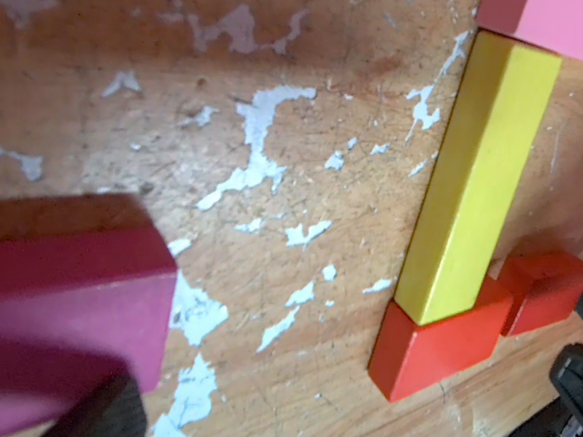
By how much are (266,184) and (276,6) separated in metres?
0.04

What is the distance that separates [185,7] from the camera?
90 millimetres

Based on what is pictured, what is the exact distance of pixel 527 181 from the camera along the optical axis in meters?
0.19

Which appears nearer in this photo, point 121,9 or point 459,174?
point 121,9

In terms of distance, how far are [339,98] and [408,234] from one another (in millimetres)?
58

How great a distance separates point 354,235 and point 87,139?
0.08 meters

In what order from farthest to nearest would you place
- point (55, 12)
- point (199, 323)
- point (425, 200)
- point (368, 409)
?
point (368, 409), point (425, 200), point (199, 323), point (55, 12)

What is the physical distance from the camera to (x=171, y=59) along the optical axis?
0.09 meters

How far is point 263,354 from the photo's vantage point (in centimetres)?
14.9

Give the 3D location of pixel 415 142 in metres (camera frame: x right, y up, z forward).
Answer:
(0.037, 0.021, 0.140)

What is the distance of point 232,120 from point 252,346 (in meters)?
0.06

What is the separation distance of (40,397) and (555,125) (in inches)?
7.00

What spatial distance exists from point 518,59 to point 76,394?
12.4cm

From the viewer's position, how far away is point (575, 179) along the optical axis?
209mm

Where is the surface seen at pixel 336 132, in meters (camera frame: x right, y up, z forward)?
(0.012, 0.021, 0.123)

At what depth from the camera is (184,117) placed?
101 mm

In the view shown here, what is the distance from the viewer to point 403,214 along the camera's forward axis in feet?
0.50

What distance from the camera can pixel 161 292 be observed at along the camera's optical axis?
0.331 feet

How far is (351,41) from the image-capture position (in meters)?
0.11

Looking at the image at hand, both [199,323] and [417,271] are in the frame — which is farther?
[417,271]

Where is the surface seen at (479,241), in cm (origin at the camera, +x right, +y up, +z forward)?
(6.3, -0.7, 15.8)

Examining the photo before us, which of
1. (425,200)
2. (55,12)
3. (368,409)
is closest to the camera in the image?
(55,12)

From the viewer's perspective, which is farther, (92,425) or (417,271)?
(417,271)
